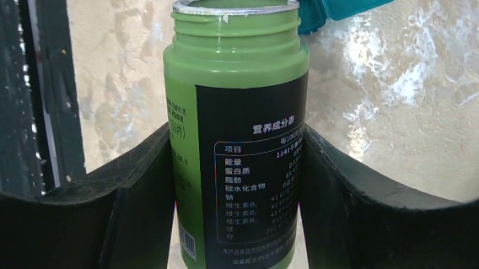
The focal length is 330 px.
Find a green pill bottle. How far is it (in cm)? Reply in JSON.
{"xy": [237, 59], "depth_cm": 9.2}
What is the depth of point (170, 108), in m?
0.106
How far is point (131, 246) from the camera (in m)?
0.080
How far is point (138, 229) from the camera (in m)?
0.085
